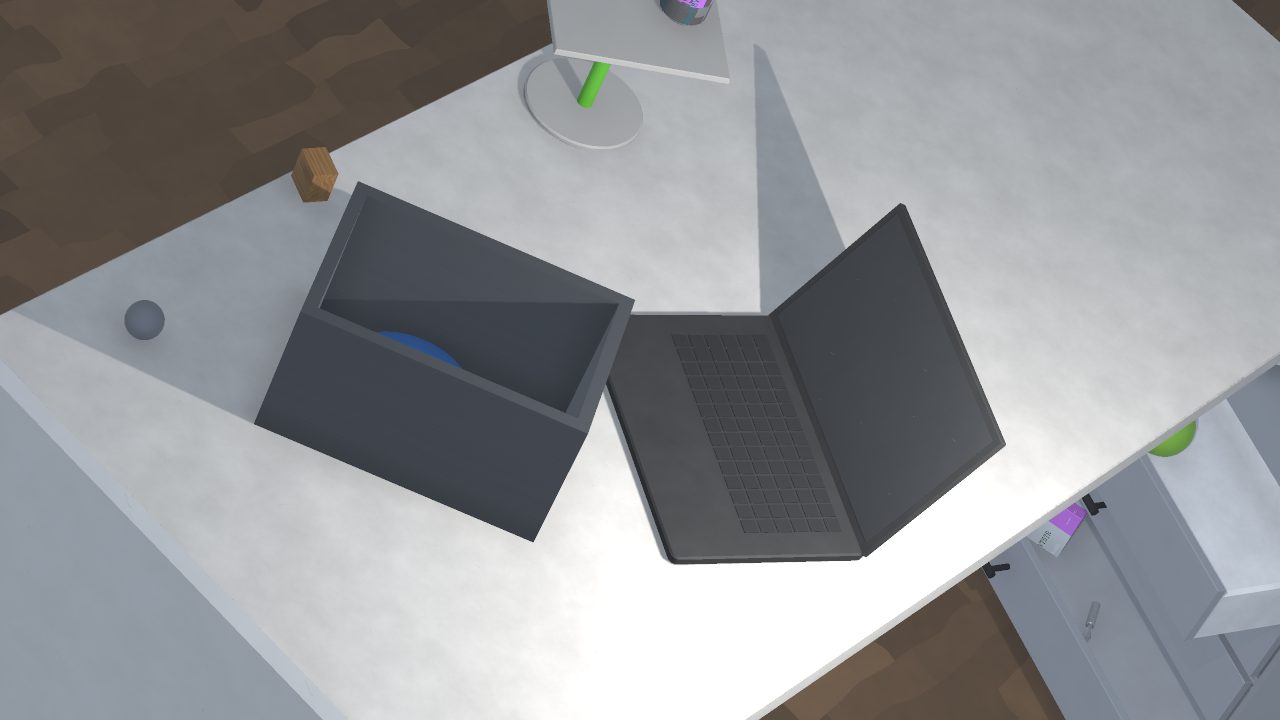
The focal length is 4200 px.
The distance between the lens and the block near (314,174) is 4.34 m.
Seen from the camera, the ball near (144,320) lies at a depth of 4.14 m.
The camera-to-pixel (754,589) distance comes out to 4.22 m.
